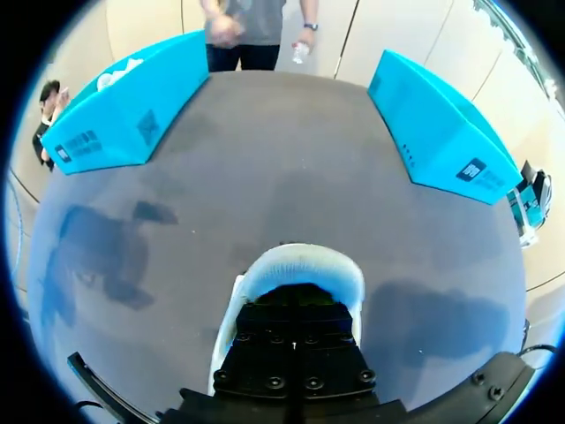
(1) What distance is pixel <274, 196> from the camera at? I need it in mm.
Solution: 205 mm
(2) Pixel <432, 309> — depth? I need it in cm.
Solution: 16.8 cm
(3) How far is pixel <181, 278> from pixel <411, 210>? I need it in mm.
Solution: 296 mm
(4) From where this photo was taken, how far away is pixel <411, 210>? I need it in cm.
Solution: 22.6 cm
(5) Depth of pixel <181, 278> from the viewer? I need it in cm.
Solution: 15.3 cm
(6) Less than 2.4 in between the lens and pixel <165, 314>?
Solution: no
